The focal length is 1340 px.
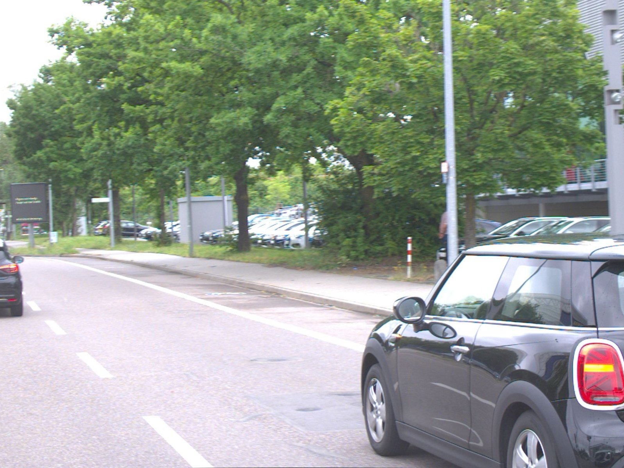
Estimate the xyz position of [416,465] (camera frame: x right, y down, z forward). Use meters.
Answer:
(0.64, 1.40, 8.17)

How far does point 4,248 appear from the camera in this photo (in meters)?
22.9

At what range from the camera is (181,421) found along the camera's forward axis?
10.8 meters

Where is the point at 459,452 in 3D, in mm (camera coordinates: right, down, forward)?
(819, 1203, 7437)

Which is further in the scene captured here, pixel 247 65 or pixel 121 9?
pixel 121 9

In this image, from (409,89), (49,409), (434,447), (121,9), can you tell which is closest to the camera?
(434,447)

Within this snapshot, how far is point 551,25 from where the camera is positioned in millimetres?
27168

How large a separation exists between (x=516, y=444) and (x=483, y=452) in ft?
1.14

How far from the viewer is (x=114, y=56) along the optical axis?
1849 inches

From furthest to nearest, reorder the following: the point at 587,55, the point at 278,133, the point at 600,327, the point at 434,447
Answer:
1. the point at 278,133
2. the point at 587,55
3. the point at 434,447
4. the point at 600,327

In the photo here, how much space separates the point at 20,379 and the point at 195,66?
905 inches

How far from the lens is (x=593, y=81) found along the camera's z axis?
1087 inches

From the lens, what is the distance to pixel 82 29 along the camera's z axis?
1903 inches

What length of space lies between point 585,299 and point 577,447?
3.16 feet

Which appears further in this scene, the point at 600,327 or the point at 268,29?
the point at 268,29

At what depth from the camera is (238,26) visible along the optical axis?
3292 cm

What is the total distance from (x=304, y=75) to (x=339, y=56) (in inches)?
173

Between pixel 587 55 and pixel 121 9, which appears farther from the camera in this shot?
pixel 121 9

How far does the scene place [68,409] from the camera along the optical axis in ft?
38.2

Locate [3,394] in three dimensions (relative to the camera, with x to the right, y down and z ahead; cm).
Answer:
(-300, 155, 1297)

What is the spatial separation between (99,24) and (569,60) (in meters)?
22.7

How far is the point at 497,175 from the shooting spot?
27.2 meters

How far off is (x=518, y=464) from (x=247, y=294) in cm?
2368
